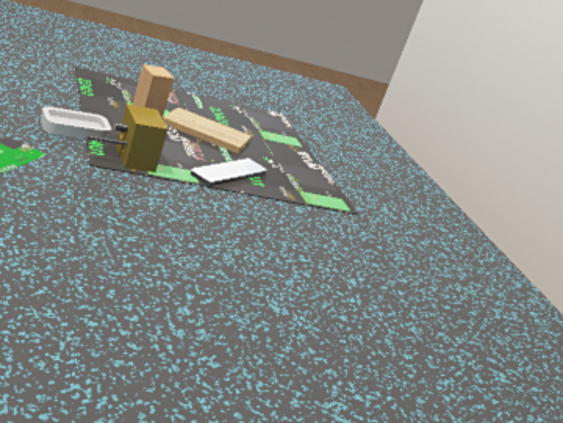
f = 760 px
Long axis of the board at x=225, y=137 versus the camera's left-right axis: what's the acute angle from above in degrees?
12°.
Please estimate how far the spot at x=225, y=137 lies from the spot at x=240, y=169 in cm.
11 centimetres.
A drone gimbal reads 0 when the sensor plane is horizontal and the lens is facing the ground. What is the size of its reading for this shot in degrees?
68°.
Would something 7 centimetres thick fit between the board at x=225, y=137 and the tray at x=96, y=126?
Yes.
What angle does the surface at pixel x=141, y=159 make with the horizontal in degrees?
90°.
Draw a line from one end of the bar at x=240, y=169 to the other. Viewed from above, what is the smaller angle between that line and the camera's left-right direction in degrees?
54°.
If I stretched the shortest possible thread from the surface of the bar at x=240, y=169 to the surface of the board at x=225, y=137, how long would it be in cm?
3 centimetres.
